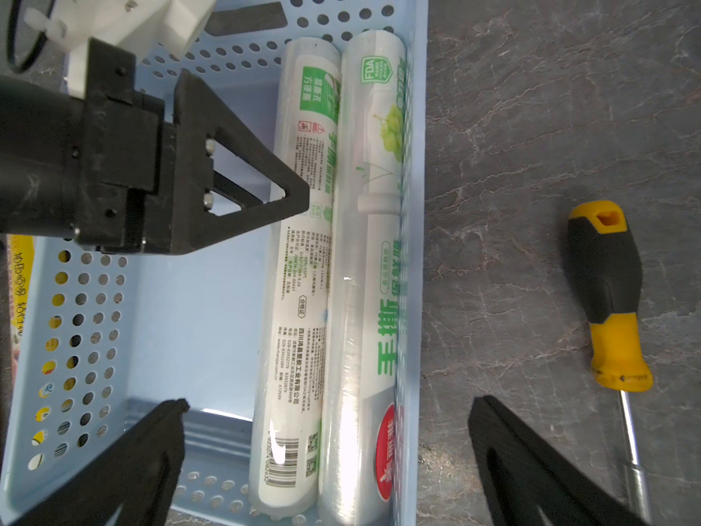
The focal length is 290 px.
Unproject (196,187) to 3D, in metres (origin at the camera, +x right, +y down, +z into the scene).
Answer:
(-0.063, -0.029, 0.115)

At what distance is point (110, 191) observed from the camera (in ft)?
0.32

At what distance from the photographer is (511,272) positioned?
224 mm

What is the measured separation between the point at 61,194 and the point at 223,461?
0.695ft

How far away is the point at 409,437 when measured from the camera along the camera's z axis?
5.91 inches

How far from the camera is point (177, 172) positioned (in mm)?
109

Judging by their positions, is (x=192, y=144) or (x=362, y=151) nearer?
(x=192, y=144)

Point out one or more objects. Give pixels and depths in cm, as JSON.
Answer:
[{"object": "light-blue basket", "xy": [202, 319], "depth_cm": 25.1}]

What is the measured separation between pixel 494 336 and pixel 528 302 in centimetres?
3.2

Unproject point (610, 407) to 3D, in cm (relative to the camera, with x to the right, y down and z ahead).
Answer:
(16.9, 8.8, 21.1)

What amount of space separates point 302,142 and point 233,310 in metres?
0.14

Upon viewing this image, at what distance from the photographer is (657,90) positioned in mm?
225

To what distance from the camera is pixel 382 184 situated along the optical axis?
0.20 meters

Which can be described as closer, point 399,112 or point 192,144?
point 192,144

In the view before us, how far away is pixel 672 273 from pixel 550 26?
0.614 feet

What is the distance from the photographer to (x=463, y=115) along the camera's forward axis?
239 mm

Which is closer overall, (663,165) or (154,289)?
(663,165)

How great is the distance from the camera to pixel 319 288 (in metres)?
0.20
